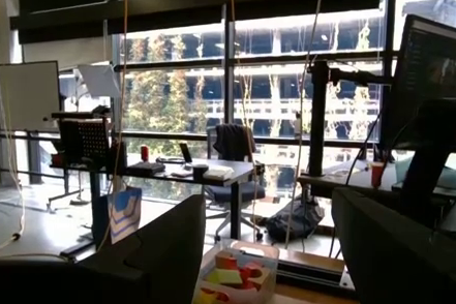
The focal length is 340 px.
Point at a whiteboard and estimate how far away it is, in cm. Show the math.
Pixel: (25, 81)
Edge pixels: (25, 64), (30, 131)
Span in the image = √((30 - 25)² + (131 - 64)²) = 67 px
Actual span ≈ 72.2 cm
Distance from the camera = focal length · actual span / span in the image = 340 · 72.2 / 67 = 366.4 cm
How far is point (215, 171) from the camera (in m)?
2.33
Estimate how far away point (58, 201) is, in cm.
424.9
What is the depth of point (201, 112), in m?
3.66
